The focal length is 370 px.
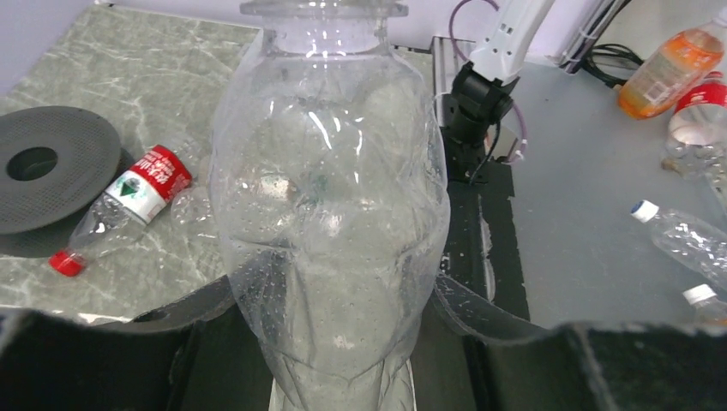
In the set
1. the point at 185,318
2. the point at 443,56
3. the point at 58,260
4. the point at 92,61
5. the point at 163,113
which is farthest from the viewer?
the point at 443,56

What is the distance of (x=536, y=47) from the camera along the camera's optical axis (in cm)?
80.2

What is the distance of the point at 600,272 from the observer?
53.6 centimetres

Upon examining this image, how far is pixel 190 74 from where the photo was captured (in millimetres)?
663

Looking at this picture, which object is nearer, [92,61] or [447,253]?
[447,253]

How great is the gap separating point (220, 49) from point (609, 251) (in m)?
0.76

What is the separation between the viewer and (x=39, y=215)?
1.376 feet

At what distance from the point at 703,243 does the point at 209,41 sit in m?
0.90

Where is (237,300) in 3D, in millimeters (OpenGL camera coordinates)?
(-30, -22, -87)

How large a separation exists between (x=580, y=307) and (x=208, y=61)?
2.427 feet

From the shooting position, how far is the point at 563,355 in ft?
0.12

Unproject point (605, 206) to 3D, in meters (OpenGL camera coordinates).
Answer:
(0.399, 0.002, -0.602)

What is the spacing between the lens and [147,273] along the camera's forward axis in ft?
1.52

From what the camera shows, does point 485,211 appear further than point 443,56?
No

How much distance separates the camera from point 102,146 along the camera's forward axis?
478 mm

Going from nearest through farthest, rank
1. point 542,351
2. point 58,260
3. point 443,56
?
point 542,351
point 58,260
point 443,56

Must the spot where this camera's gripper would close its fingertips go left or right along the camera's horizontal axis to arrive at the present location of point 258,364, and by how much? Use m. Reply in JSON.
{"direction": "left", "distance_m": 0.021}

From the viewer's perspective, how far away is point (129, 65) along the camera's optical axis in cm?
65.8

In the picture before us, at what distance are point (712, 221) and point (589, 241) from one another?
0.24 metres

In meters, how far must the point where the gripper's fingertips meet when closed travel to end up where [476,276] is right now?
0.40

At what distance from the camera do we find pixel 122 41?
69.1cm

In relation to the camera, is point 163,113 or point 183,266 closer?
point 183,266

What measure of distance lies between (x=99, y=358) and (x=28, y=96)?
2.550 feet

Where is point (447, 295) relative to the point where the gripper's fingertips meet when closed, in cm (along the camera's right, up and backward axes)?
(2.8, -0.5, 5.5)

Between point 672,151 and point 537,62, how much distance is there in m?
0.31

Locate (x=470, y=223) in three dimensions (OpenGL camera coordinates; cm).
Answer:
(16.1, -2.4, -55.3)

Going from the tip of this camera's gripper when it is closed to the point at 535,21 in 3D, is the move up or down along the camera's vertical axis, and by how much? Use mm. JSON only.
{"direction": "up", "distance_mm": 244}
